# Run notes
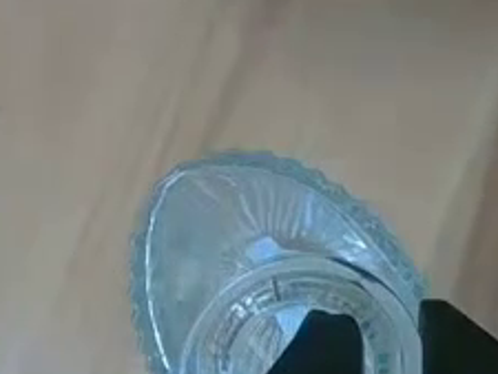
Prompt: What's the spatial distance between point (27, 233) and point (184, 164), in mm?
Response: 43 millimeters

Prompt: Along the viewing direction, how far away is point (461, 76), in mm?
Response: 193 millimeters

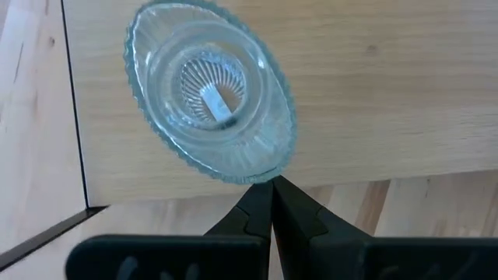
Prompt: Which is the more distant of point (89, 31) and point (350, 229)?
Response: point (89, 31)

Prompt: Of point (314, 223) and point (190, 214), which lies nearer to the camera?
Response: point (314, 223)

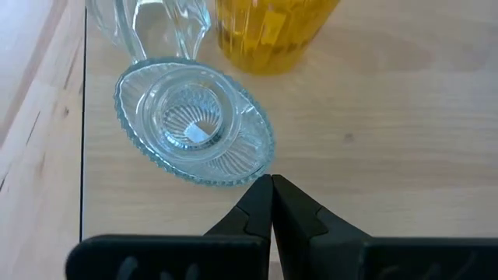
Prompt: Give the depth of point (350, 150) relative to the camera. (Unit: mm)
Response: 174 millimeters

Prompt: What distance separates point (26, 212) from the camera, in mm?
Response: 191 millimeters

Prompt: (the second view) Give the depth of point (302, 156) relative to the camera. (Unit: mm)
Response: 151 millimeters

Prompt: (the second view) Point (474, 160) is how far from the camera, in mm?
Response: 158 millimeters

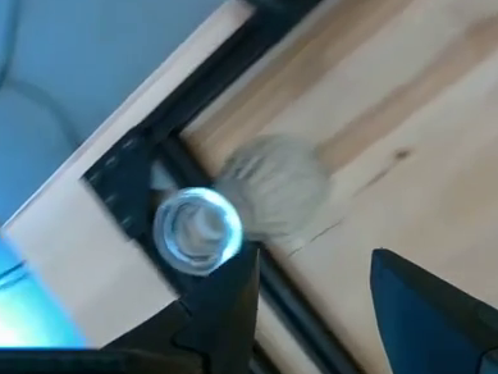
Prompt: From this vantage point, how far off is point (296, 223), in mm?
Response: 298 millimeters

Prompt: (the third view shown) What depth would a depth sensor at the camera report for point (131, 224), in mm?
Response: 155 millimeters

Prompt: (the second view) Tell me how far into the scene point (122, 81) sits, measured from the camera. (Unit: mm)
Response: 141 millimeters

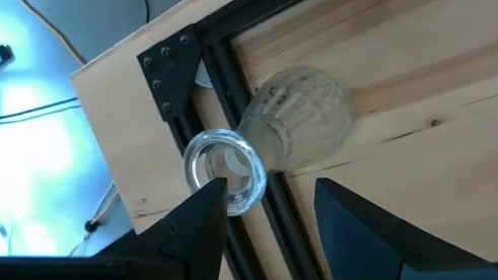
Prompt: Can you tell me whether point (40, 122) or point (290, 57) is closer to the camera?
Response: point (290, 57)

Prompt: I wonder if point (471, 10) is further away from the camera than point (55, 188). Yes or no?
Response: no

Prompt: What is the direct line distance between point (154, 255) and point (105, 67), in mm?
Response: 304 millimeters

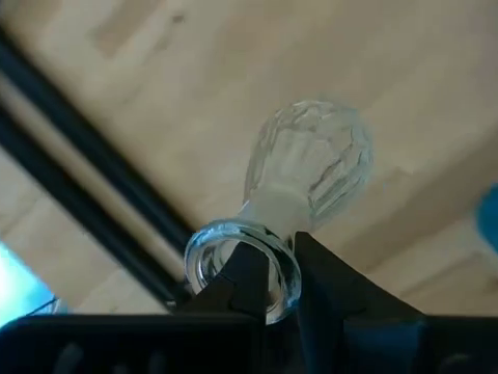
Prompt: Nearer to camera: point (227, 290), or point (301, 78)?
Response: point (227, 290)

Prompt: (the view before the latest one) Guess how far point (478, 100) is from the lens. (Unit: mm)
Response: 208 millimeters

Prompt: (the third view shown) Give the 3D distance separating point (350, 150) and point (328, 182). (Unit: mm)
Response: 27 millimeters

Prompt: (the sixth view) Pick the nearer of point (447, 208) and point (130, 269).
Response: point (447, 208)

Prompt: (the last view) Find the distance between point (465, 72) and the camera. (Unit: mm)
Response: 233 millimeters

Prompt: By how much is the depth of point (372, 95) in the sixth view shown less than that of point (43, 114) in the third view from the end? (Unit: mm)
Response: 1146 millimeters

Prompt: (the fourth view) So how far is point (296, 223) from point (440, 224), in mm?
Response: 99 millimeters

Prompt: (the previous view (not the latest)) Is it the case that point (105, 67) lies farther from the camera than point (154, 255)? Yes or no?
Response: yes

